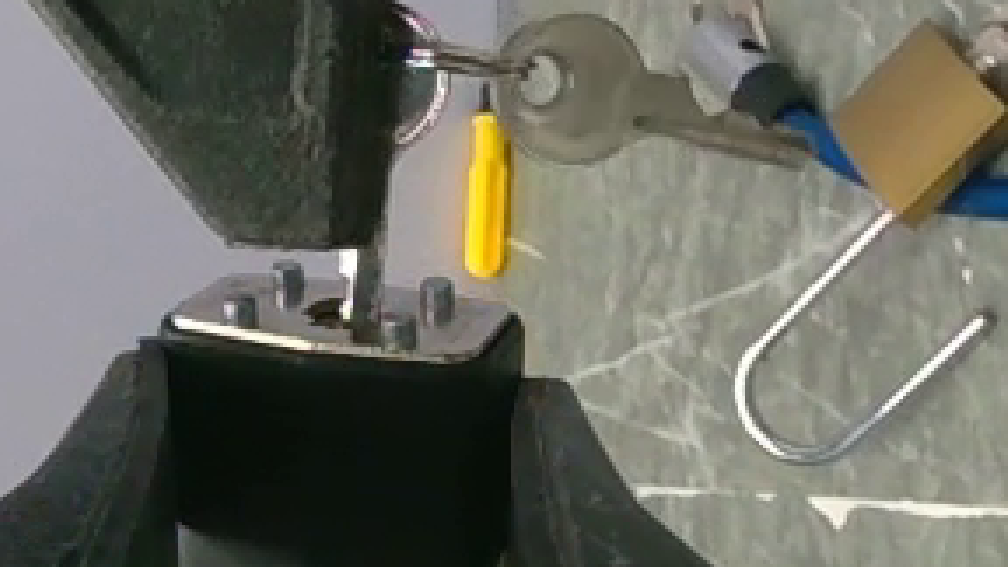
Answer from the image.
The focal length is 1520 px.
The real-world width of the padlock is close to 4.6 centimeters.
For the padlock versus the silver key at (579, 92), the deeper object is the padlock.
